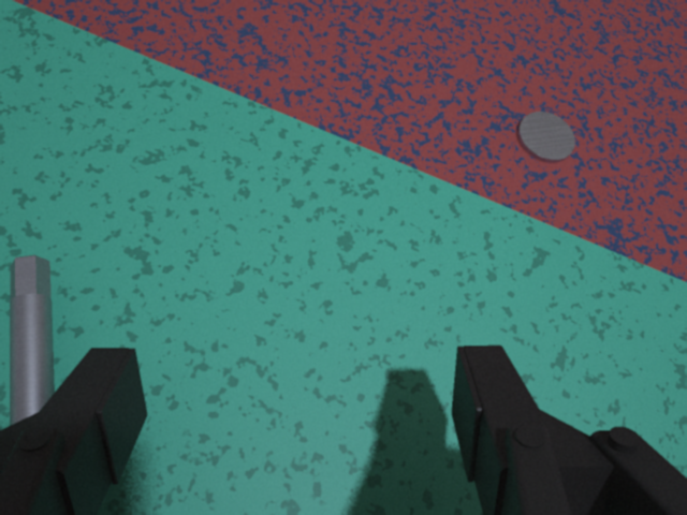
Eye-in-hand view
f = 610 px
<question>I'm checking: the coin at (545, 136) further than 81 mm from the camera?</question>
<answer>yes</answer>
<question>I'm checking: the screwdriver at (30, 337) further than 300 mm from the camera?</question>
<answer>no</answer>
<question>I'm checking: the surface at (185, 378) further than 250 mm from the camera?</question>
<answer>no</answer>
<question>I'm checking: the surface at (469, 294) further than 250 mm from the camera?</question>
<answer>no</answer>
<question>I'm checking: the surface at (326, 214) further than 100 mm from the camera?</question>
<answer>yes</answer>
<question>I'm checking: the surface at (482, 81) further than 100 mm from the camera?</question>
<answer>yes</answer>
